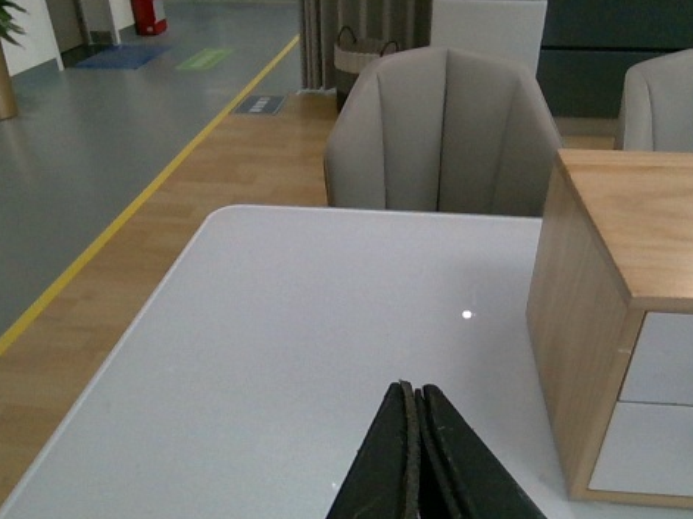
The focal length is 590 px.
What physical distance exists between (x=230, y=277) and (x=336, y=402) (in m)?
0.275

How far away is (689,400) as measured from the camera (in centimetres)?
39.3

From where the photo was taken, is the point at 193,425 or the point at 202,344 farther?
the point at 202,344

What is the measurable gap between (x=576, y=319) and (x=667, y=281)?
11.2 cm

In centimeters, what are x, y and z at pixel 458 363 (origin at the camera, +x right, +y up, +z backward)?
(12.1, -11.3, -62.8)

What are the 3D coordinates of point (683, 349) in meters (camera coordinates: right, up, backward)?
(0.219, -0.058, -0.373)

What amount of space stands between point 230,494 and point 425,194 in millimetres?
723

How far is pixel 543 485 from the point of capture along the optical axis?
19.07 inches

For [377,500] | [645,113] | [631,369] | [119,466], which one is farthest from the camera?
[645,113]

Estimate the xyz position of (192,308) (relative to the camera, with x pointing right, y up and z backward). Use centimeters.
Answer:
(-19.0, -6.0, -72.5)

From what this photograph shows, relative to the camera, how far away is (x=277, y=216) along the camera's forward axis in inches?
37.31

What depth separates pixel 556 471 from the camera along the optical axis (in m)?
0.498

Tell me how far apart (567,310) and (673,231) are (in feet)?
0.364

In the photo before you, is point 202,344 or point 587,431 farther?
point 202,344

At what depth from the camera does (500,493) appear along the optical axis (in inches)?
2.79

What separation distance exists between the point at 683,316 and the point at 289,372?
38.7cm

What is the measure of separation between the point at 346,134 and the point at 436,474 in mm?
946

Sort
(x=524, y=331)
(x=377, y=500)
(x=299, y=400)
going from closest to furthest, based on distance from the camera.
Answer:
(x=377, y=500) < (x=299, y=400) < (x=524, y=331)

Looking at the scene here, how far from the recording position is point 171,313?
715 millimetres

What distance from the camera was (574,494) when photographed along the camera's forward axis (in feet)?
1.512

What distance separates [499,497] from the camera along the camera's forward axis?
0.229 ft

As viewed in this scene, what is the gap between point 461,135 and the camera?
1038mm

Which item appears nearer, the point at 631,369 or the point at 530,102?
the point at 631,369
